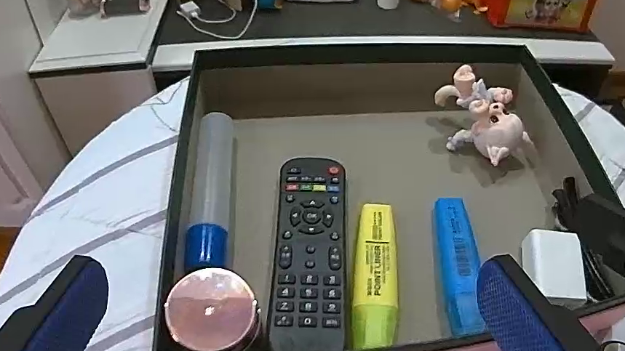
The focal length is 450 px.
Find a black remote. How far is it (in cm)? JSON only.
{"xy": [308, 309], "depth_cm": 22.7}
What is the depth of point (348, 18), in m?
1.036
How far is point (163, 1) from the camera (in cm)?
105.0
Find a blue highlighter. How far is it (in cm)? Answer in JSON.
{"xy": [458, 263], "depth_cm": 24.7}
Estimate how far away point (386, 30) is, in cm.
100.3
